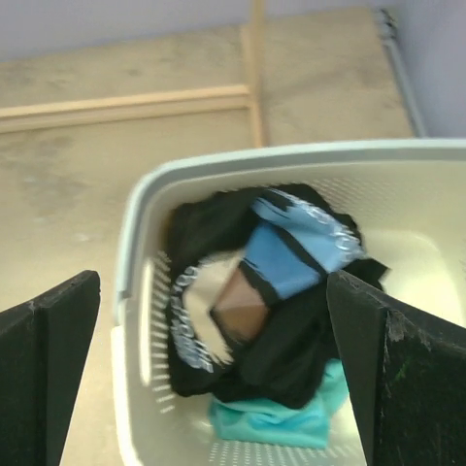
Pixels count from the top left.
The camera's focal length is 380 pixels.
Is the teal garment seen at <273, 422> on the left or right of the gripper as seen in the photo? right
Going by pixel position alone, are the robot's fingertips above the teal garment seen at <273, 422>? yes
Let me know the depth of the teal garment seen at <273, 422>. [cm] roughly 36.7 cm
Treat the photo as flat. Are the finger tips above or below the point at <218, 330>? above
